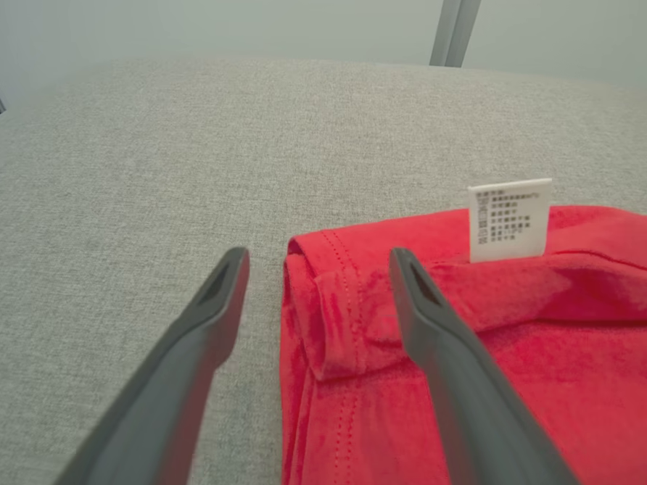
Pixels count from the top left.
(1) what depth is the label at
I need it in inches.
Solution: The distance between the camera and the label comes out to 4.8in.
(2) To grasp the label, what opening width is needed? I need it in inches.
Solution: A gripper closing on the label needs an opening of about 1.1in.
